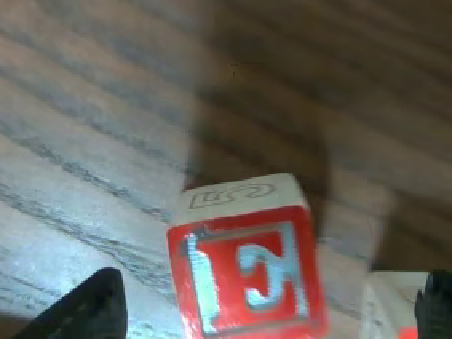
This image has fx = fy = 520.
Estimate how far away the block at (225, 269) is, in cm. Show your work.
Actual size ≈ 3.0 cm
Edge pixels: (173, 279), (314, 254)
Apparent size = √((314 − 173)² + (279 − 254)²) = 143 px
Distance from the camera = focal length × actual size ÷ apparent size = 520 × 3.0 ÷ 143 = 10.9 cm
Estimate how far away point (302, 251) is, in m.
0.107
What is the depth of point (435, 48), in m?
0.134
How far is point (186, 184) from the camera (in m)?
0.135
